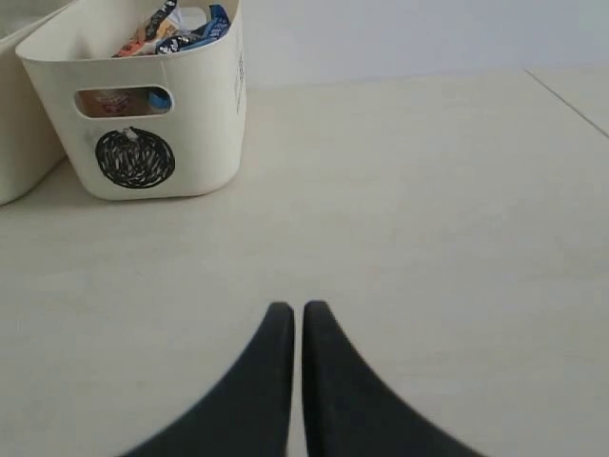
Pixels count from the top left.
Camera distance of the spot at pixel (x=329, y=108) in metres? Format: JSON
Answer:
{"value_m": 0.603}
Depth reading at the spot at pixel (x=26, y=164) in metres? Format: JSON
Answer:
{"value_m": 0.466}
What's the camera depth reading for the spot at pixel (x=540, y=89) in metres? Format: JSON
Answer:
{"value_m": 0.611}
